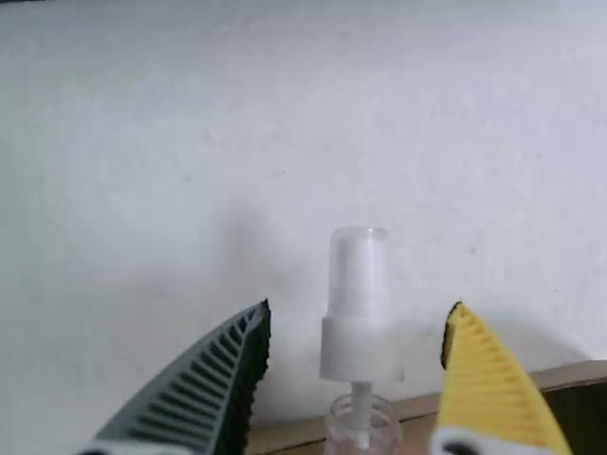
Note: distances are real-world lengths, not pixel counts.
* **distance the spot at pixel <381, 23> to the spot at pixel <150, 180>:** 13 cm
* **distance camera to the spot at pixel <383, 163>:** 19 cm
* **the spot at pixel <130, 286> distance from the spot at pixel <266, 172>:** 7 cm
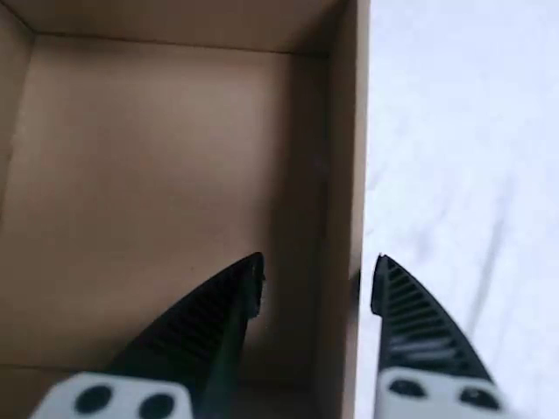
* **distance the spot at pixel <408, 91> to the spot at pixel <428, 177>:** 4 cm
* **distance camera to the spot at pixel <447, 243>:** 18 cm
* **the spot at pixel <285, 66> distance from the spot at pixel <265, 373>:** 14 cm
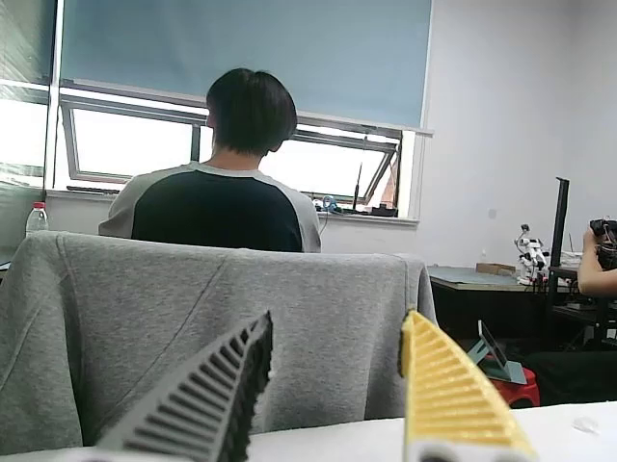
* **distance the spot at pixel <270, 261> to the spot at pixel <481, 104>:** 215 cm
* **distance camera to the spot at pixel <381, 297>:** 51 cm
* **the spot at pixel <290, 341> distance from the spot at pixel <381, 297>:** 12 cm
